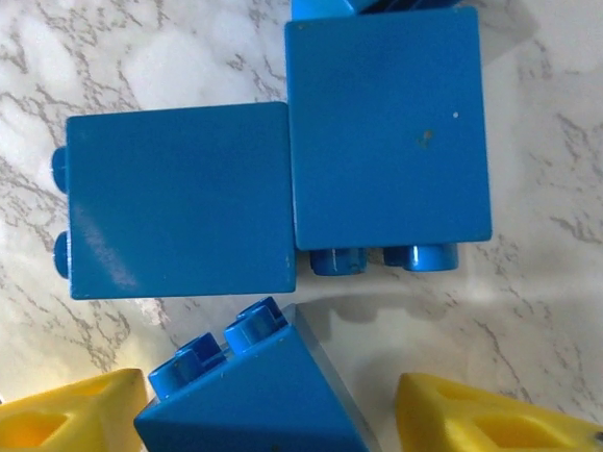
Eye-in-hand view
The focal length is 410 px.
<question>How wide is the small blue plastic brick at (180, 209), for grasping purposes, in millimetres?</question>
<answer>Something like 38mm.</answer>
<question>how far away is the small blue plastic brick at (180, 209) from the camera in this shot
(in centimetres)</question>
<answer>Its depth is about 6.8cm.</answer>
